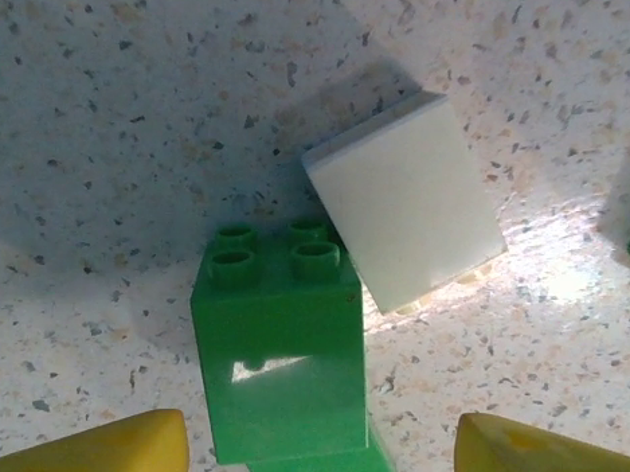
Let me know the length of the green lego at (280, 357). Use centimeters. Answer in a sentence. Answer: It's about 4.7 centimetres long.
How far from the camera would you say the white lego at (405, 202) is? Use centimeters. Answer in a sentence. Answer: That's 10.8 centimetres.
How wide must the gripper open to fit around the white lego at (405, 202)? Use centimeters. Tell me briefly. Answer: Somewhere near 3.1 centimetres.
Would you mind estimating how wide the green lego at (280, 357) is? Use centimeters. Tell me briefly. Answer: About 3.1 centimetres across.
